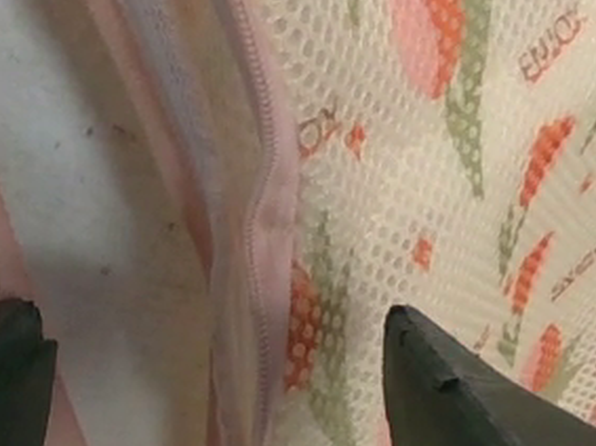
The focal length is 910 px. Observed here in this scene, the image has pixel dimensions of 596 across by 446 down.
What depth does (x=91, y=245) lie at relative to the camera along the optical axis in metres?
0.161

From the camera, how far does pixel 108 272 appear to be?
0.166 meters

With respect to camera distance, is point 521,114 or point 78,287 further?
point 521,114

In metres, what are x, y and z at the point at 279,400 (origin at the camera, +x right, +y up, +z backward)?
(-0.003, -0.029, -0.150)

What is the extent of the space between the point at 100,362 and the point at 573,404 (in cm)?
13.8

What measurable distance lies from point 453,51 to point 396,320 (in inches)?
2.05

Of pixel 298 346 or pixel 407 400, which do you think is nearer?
pixel 407 400

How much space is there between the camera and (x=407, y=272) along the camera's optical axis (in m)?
0.166

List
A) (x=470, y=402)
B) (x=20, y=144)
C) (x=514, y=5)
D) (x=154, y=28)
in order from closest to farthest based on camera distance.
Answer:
(x=470, y=402), (x=154, y=28), (x=20, y=144), (x=514, y=5)

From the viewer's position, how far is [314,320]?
150mm

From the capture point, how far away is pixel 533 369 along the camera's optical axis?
0.755 ft

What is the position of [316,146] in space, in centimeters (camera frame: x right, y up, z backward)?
(0.3, 1.2, -13.9)

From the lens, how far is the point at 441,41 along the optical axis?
0.517ft

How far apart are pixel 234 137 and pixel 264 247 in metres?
0.017

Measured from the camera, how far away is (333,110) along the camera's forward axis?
0.457ft

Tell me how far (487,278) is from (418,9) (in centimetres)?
6.6

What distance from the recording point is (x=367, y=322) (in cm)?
16.0

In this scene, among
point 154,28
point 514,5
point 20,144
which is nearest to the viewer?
point 154,28

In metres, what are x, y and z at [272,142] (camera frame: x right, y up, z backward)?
(-0.004, 0.012, -0.130)

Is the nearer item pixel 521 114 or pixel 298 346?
pixel 298 346

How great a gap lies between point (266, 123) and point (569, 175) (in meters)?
0.105

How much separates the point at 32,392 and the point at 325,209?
5.3cm

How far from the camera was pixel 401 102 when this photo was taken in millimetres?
153
